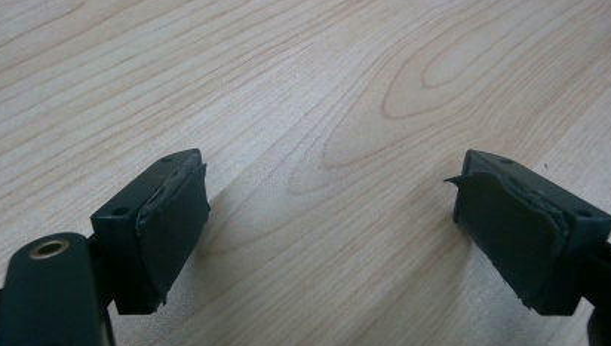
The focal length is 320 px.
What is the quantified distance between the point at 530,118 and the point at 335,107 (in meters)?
0.07

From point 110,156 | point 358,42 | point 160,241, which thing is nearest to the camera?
point 160,241

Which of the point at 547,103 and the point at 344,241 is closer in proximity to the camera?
the point at 344,241

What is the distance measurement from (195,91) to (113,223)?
7.5cm

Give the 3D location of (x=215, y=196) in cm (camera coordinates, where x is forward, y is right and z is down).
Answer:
(10.5, -2.9, 0.8)

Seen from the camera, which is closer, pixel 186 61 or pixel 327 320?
pixel 327 320

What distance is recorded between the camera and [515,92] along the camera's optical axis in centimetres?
12.2

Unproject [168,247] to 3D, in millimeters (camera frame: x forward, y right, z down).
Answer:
(70, -30, 16)

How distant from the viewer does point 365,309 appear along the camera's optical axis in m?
0.09

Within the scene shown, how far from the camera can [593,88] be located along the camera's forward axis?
0.12m

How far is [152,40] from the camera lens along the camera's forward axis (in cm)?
13.4

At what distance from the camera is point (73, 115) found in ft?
0.39

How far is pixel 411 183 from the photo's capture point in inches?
4.21

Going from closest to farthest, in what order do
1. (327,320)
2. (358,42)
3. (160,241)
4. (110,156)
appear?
(160,241)
(327,320)
(110,156)
(358,42)

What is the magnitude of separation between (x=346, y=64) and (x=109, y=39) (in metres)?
0.10

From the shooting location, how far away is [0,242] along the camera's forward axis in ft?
0.33

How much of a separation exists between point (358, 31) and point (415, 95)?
0.04m

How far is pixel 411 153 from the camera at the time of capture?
4.40 inches

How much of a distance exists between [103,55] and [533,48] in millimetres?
177

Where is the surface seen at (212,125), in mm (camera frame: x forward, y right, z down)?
(116, -33, -17)

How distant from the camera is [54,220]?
0.336 feet

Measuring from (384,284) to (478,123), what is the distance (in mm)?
68
